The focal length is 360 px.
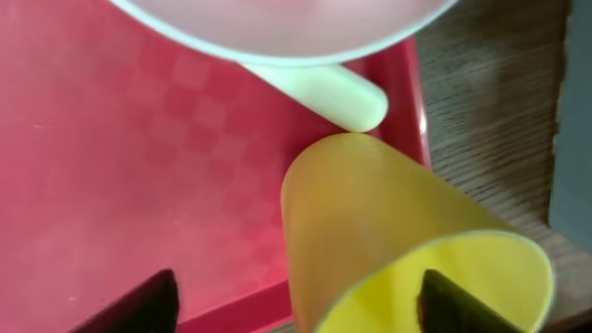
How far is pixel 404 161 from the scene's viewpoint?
12.2 centimetres

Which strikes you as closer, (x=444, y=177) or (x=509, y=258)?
(x=509, y=258)

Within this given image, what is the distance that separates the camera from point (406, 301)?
0.14 metres

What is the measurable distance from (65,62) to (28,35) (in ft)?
0.04

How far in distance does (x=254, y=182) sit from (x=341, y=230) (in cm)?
7.3

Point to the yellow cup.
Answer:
[413,248]

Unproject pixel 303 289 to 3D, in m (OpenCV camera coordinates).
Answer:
(0.002, 0.032, 0.093)

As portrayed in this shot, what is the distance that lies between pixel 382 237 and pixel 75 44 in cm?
11.6

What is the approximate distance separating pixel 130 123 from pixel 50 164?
0.04 m

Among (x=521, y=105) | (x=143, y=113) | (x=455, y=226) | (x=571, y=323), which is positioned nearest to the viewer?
(x=455, y=226)

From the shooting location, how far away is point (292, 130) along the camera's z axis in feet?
0.50

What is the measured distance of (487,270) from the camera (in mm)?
113

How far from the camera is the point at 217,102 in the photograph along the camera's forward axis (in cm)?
14.0

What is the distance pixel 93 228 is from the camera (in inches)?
6.15

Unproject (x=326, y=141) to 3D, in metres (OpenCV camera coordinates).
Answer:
(0.013, -0.010, 0.151)

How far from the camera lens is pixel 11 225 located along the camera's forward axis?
0.486 feet

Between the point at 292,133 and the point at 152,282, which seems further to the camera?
the point at 292,133

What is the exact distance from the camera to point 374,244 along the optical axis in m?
0.08
